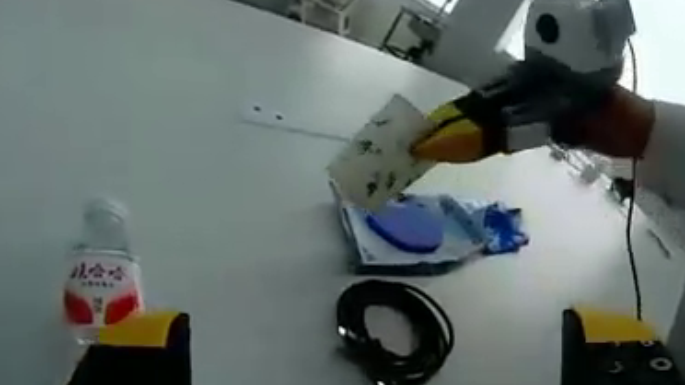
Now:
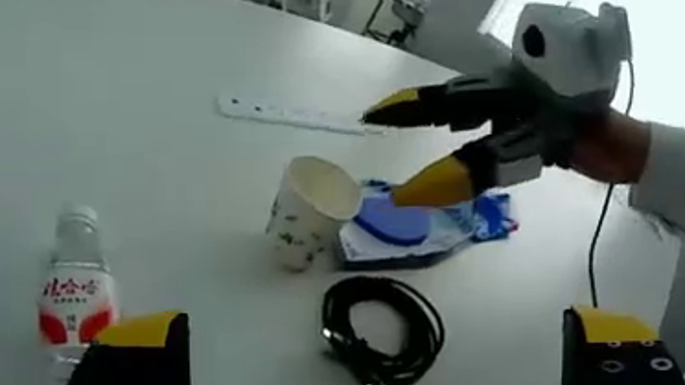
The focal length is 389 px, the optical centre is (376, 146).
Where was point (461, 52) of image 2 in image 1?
[477, 69]
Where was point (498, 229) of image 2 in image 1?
[508, 242]
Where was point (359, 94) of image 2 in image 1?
[378, 107]
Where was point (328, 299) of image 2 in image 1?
[343, 300]
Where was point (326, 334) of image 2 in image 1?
[341, 331]
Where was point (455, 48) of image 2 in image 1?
[472, 65]
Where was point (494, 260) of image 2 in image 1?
[505, 271]
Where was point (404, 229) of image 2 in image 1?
[418, 237]
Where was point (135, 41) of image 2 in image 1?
[160, 45]
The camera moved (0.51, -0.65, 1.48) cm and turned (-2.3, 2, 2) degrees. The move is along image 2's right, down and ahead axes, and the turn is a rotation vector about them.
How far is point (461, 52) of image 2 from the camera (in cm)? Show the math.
Same point in image 1: (477, 69)
Lens distortion: small
With the camera's turn undone = (477, 69) rotated by (2.3, -2, -2) degrees = (460, 50)
Disparity in y = 50 - 52 = -2 px, too small to triangulate
Depth by eye ≈ 304.5 cm
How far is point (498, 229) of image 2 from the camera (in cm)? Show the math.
Same point in image 1: (508, 242)
Lens distortion: too large to triangulate
Depth by eye ≈ 55.5 cm
